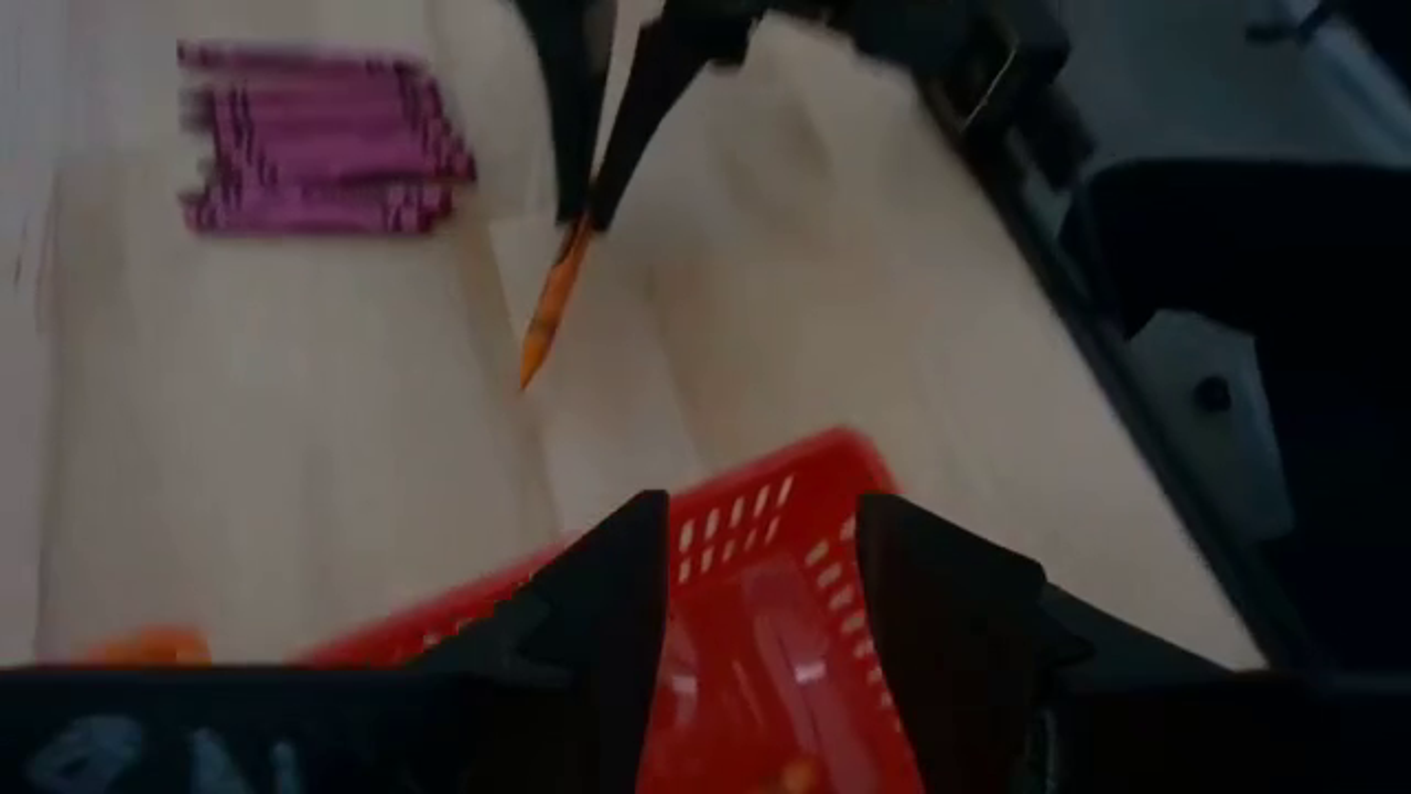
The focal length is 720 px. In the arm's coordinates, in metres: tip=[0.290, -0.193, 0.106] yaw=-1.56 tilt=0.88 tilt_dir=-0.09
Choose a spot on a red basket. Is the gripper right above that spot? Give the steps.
Red basket: pixel (772, 704)
Where the gripper would land: (702, 661)
Gap right in the image ~ 0.020 m
Gap up in the image ~ -0.011 m
Image right, in the arm's axes = (cos(yaw), sin(yaw)) = (cos(-1.56), sin(-1.56)) = (0.011, -1.000)
Image up, in the arm's axes = (-sin(yaw), cos(yaw)) = (1.000, 0.011)
Move = gap right * image right + gap up * image up = 0.020 * (0.011, -1.000) + (-0.011) * (1.000, 0.011) = (-0.011, -0.020) m
Goal = tip + move = (0.290, -0.193) + (-0.011, -0.020) = (0.279, -0.213) m
Length of the move = sqrt((-0.011)**2 + (-0.020)**2) = 0.023 m
Lined up (within 0.02 m)? 0.023 >= 0.02, so no
